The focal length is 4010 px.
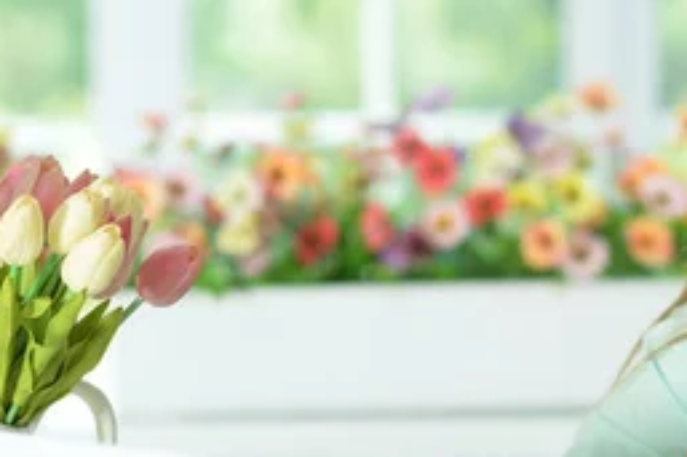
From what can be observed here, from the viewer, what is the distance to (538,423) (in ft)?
18.0

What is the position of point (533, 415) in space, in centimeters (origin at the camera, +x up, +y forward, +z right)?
(-26, 558, 26)

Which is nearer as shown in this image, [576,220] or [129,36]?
[576,220]

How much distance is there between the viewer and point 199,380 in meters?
5.54

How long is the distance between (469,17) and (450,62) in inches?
3.9

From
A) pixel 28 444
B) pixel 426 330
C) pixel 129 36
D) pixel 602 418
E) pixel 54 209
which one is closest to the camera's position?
pixel 28 444

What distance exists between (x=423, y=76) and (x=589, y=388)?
8.07ft

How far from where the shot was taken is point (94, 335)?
257 centimetres

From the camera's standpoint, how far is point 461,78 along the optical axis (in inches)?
314

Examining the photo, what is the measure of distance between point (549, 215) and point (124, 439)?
2.37 feet

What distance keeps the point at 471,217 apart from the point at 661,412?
2.59 meters

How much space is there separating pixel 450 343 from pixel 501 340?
8 cm

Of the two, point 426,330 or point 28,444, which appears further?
point 426,330

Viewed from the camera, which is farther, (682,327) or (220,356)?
(220,356)

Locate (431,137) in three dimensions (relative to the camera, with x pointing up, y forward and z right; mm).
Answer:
(177, 7812, 172)

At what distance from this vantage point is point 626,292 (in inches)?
219

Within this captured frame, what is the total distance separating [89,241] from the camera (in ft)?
7.94

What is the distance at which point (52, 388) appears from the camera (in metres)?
2.55

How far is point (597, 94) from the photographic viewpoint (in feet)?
19.0

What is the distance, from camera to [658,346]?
307 cm

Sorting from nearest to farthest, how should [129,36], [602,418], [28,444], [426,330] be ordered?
[28,444] < [602,418] < [426,330] < [129,36]

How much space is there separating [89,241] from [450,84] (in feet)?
18.3

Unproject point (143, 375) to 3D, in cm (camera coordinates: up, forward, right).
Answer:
(-20, 553, -28)
